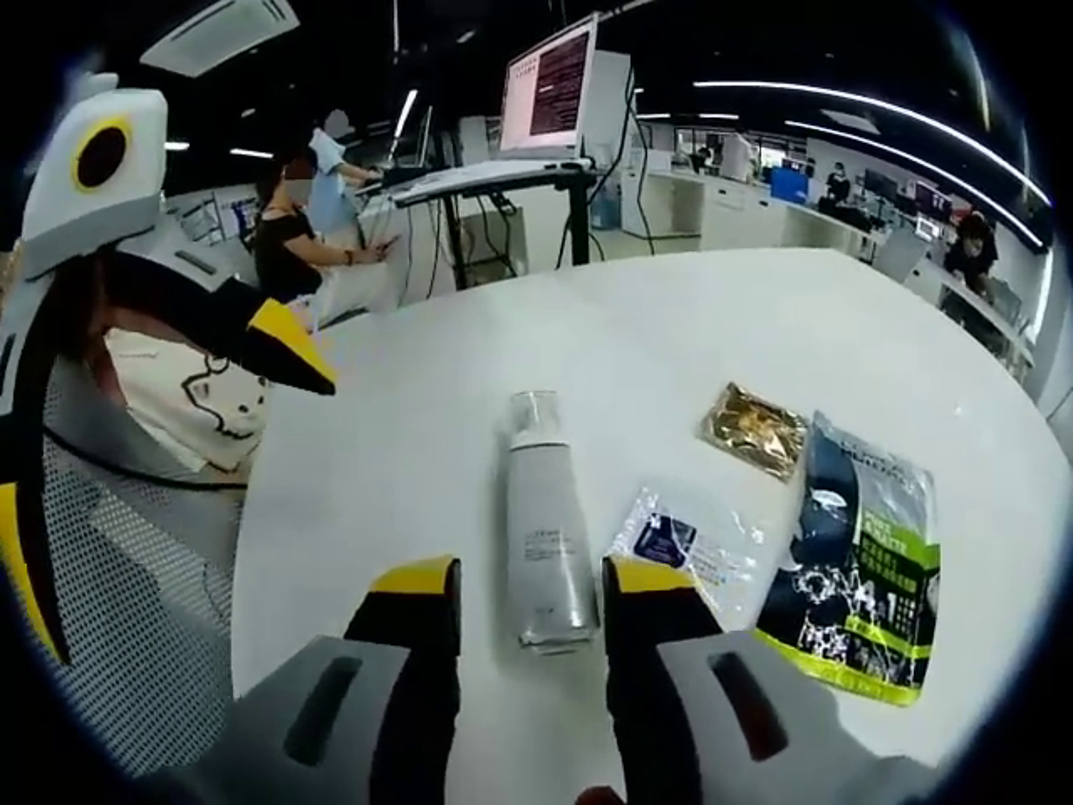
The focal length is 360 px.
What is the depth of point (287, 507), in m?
0.166
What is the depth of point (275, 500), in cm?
17.0
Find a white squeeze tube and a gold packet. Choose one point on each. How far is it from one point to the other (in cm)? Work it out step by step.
White squeeze tube: at (549, 562), depth: about 11.0 cm
Gold packet: at (758, 431), depth: about 18.0 cm
Gap across the image: about 13.4 cm
Depth gap = 18.0 - 11.0 = 7.0 cm
Straight-line distance = sqrt(gap across the image^2 + depth gap^2) = sqrt(13.4^2 + 7.0^2) = 15.1 cm
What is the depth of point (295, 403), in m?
0.249
